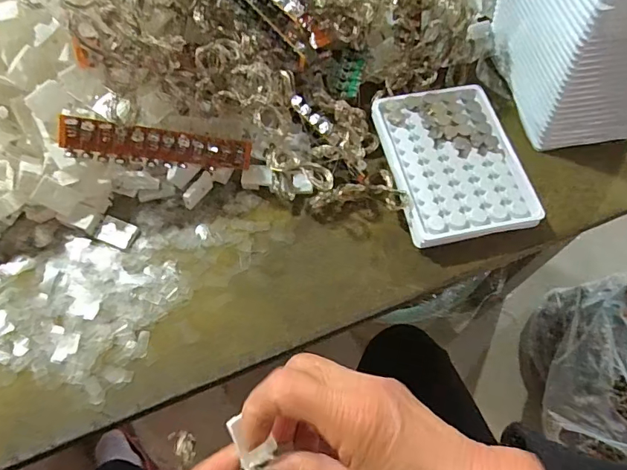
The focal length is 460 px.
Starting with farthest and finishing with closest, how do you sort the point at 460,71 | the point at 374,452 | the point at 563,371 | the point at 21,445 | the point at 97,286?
1. the point at 563,371
2. the point at 460,71
3. the point at 97,286
4. the point at 21,445
5. the point at 374,452

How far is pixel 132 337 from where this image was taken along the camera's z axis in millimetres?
301

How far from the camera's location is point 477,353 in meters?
1.00

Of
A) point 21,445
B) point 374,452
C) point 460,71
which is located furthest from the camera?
point 460,71

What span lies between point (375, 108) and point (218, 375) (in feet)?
0.77

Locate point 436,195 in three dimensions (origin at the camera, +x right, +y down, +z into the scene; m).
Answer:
(0.091, -0.029, 0.334)

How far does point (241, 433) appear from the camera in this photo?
229mm

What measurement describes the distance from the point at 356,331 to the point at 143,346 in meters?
0.34

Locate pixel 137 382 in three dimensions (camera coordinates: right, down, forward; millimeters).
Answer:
(-112, 94, 291)

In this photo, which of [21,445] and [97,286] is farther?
[97,286]

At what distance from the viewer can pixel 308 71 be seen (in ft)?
1.29

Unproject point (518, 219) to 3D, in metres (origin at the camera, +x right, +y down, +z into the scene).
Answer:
(0.148, -0.012, 0.327)

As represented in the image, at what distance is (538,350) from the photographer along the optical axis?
3.182ft

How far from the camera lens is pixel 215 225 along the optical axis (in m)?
0.34

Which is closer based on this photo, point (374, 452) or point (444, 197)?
point (374, 452)

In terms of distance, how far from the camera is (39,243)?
1.087ft

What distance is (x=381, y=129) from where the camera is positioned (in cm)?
36.6

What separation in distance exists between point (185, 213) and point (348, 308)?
141 millimetres

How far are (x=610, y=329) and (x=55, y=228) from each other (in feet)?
3.19

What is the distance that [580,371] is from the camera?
887 millimetres

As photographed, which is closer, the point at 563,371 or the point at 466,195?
the point at 466,195

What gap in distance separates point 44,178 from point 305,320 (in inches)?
7.95

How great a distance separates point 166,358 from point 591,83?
1.168 feet
